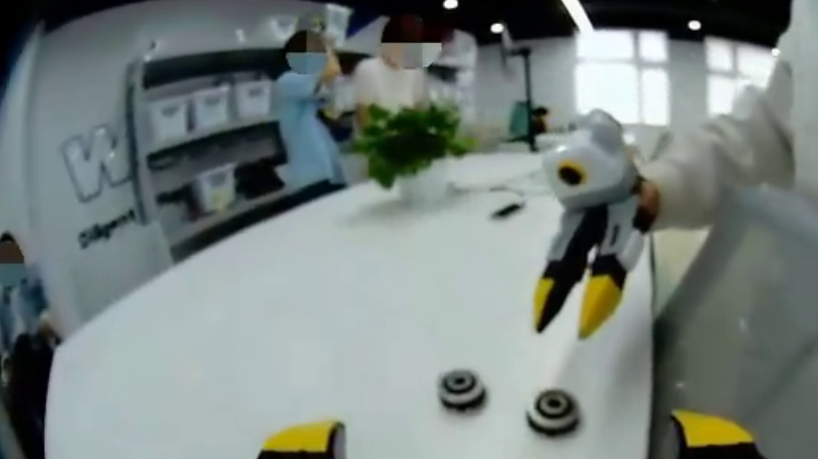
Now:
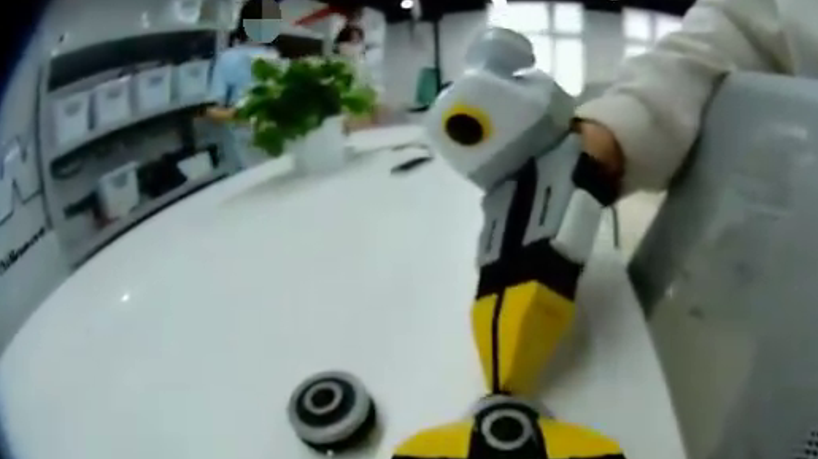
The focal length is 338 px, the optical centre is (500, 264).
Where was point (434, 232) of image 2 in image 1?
[525, 280]
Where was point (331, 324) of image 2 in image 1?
[455, 340]
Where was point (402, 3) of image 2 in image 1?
[492, 27]
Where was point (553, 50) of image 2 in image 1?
[639, 79]
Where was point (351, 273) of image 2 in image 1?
[466, 306]
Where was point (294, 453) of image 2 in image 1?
[434, 407]
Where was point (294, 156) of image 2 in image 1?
[402, 188]
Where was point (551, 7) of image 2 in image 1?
[637, 35]
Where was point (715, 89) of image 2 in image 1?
[729, 194]
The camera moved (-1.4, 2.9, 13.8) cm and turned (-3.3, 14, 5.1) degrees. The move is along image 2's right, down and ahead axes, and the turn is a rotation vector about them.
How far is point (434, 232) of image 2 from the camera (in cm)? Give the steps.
Match in image 1: (525, 280)
Lens distortion: small
With the camera's turn undone = (525, 280) rotated by (3.3, -14, -5.1) degrees = (442, 262)
Parallax in y = 262 - 232 = 30 px
Pixels from centre = 262 - 264 = -2 px
Depth = (focal length * move down - pixels from centre * move ahead) / parallax = (338 * 2.9 - (-2) * 13.8) / 30 = (980.2 - (-27.6)) / 30 = 1007.8 / 30 = 33.6 cm
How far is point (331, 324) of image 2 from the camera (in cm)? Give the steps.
Match in image 1: (455, 340)
Lens distortion: too large to triangulate
Depth by eye: about 20.7 cm
